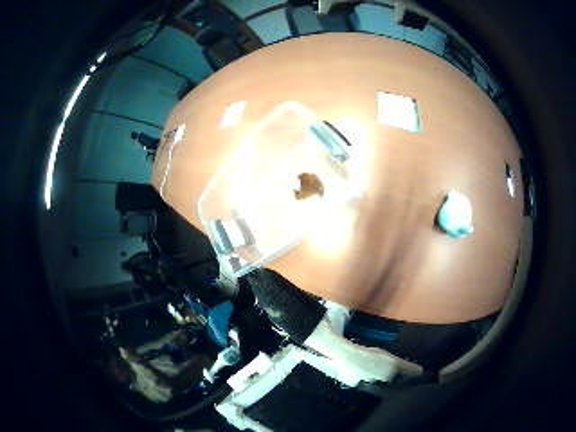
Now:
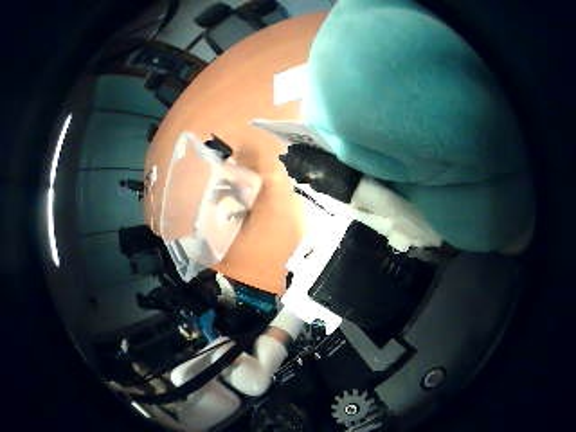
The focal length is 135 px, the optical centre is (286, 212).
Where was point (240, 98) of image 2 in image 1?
[334, 94]
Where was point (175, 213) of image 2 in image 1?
[224, 190]
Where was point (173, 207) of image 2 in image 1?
[226, 183]
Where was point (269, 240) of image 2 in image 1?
[340, 247]
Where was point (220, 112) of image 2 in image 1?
[304, 97]
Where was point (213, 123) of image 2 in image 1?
hidden
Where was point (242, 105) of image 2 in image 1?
[337, 103]
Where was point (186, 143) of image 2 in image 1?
[283, 116]
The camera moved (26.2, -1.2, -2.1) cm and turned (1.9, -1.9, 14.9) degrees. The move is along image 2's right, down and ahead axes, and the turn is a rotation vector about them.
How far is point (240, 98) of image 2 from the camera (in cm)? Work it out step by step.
Match in image 1: (334, 94)
Lens distortion: too large to triangulate
Estimated depth ≈ 42.4 cm
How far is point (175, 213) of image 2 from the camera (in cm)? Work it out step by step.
Match in image 1: (224, 190)
Lens distortion: too large to triangulate
Estimated depth ≈ 48.1 cm
